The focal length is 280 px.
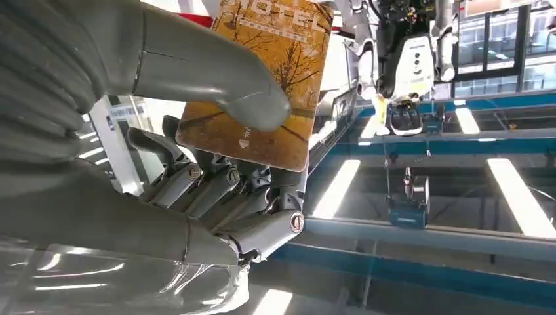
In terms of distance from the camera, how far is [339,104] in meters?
5.262

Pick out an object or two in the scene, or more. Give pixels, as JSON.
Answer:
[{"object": "card", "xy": [303, 72]}]
